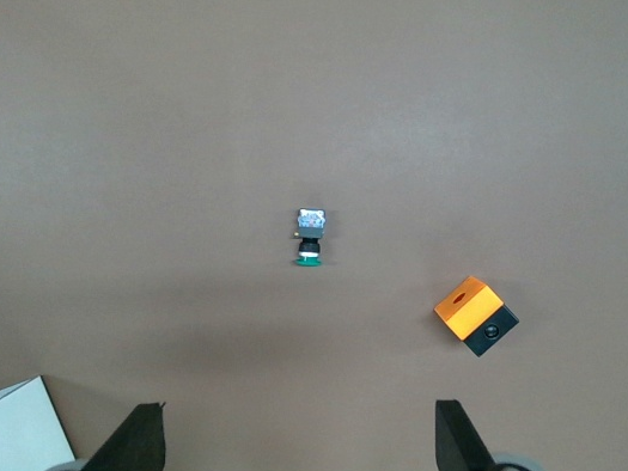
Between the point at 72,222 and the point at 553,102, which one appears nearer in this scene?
the point at 553,102

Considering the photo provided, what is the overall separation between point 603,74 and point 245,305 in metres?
0.591

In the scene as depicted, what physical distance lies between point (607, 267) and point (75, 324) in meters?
0.774

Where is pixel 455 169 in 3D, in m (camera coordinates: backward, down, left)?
(-0.639, -0.092, -0.197)

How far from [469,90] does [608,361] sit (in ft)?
1.446

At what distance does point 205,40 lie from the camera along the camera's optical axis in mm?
641

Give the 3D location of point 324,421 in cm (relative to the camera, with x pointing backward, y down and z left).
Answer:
(-68.4, 27.7, -1.6)

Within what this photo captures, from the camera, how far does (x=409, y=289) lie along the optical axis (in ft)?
2.161

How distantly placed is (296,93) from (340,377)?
41.0cm

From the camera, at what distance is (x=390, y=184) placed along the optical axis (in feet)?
2.120

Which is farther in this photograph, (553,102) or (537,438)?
(537,438)

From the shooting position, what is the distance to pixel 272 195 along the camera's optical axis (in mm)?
657

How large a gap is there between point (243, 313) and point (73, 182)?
0.306 m

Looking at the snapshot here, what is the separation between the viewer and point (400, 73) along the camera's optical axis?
630 mm

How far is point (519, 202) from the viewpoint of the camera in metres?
0.638

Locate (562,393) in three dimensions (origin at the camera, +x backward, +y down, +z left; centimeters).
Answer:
(-66.1, 23.3, -36.6)

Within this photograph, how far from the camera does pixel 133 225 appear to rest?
0.671m

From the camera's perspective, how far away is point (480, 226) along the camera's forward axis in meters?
0.645

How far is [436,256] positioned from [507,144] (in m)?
0.184

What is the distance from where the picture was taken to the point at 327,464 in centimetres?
69.0
